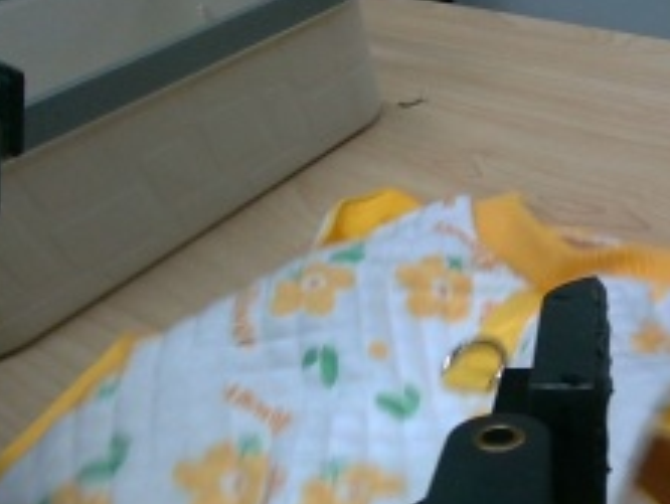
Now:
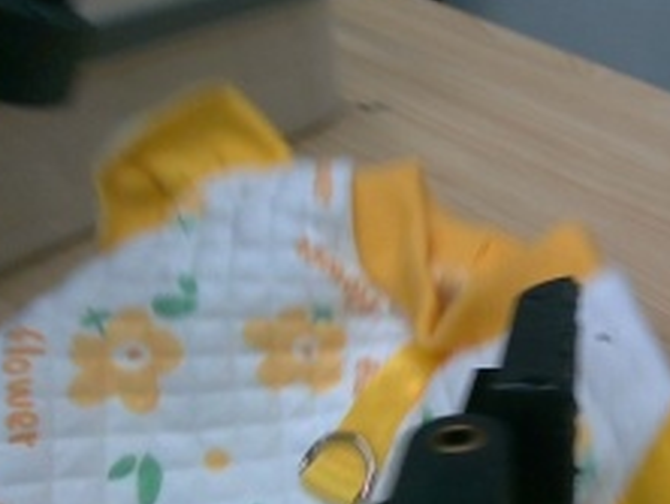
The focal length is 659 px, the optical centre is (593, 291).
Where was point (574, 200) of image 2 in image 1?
[613, 152]
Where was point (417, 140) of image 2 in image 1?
[458, 125]
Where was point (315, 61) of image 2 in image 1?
[354, 65]
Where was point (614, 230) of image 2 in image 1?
[655, 172]
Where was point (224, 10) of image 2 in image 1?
[268, 25]
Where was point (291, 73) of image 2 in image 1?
[334, 79]
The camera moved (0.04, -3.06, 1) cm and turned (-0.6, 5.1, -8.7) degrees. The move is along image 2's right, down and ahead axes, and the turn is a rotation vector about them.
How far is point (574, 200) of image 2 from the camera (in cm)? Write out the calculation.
Match in image 1: (613, 152)
Lens distortion: small
Corrected for the turn = (613, 152) rotated by (0.6, -5.1, 8.7) degrees = (576, 145)
Disparity in y = 145 − 200 = -55 px
Pixels from centre = 145 − 291 = -146 px
Depth = (focal length × move down − pixels from centre × move ahead) ÷ disparity = (659 × (-3.06) − (-146) × 1) ÷ (-55) = (-2016.54 − (-146)) ÷ (-55) = -1870.54 ÷ (-55) = 34.0 cm
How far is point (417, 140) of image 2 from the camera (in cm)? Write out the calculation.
Match in image 1: (458, 125)
Lens distortion: small
Corrected for the turn = (458, 125) rotated by (0.6, -5.1, 8.7) degrees = (423, 91)
Disparity in y = 91 − 140 = -49 px
Pixels from centre = 91 − 291 = -200 px
Depth = (focal length × move down − pixels from centre × move ahead) ÷ disparity = (659 × (-3.06) − (-200) × 1) ÷ (-49) = (-2016.54 − (-200)) ÷ (-49) = -1816.54 ÷ (-49) = 37.1 cm
